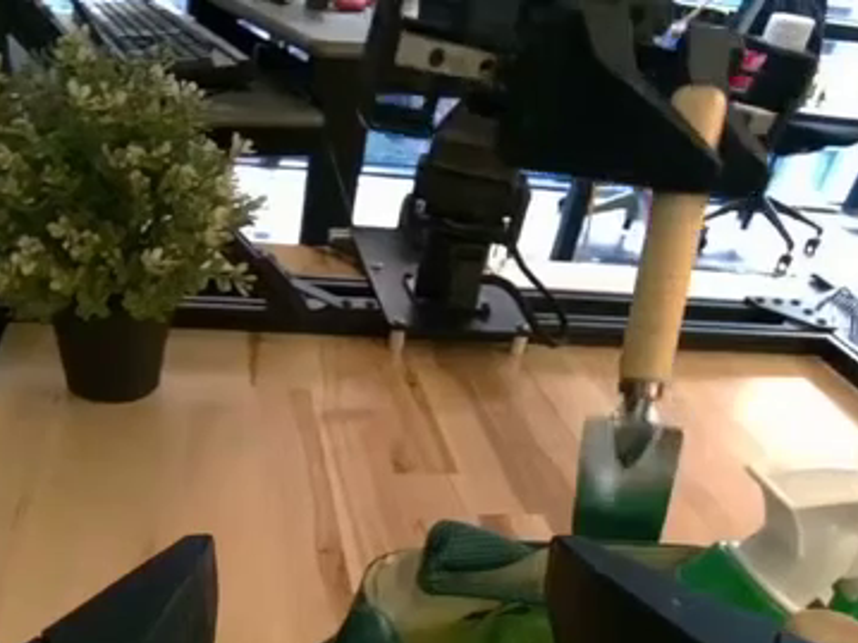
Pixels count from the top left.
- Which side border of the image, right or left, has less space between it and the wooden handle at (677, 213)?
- right
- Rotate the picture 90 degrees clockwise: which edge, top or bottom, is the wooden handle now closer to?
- bottom
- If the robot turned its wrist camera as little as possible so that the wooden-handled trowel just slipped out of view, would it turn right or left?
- left
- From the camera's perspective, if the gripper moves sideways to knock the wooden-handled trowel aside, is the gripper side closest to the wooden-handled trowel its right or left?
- right
